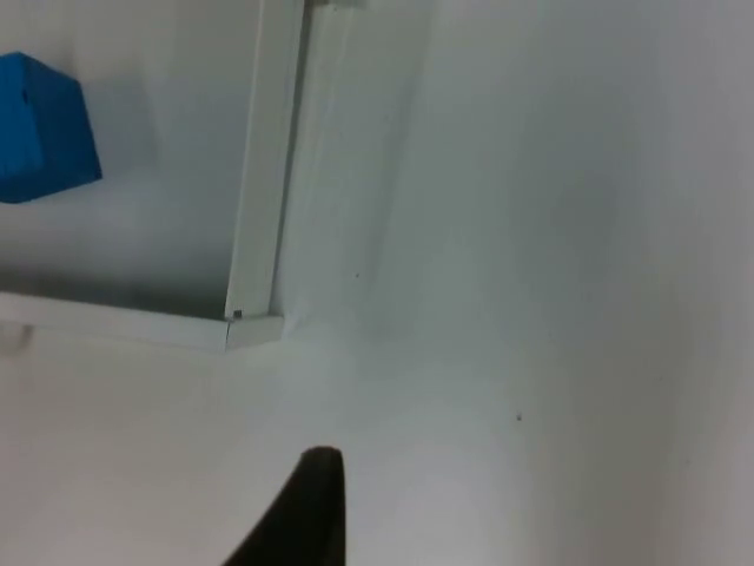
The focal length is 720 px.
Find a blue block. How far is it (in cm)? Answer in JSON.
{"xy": [48, 152], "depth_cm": 31.5}
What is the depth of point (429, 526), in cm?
32.6
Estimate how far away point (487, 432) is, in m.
0.327
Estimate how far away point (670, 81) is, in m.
0.333
